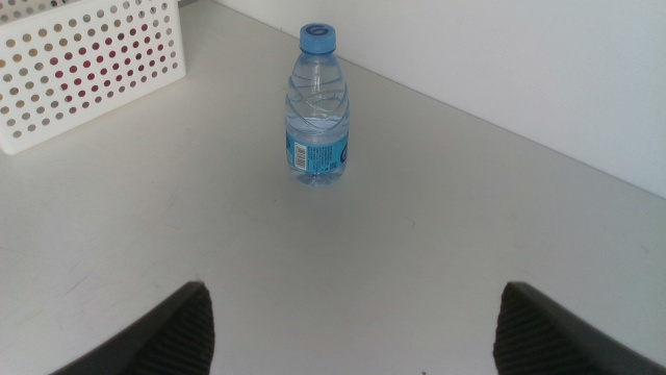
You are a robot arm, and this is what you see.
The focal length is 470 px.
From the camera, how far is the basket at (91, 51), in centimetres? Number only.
52.6
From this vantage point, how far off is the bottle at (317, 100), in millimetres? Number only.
449
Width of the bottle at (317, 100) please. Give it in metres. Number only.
0.063
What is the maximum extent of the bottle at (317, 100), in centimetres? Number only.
16.7
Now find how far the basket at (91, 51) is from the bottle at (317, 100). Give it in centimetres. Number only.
27.4
